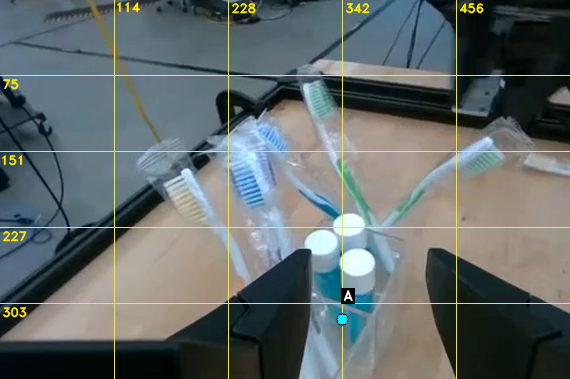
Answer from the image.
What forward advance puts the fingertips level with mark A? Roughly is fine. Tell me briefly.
10 cm.
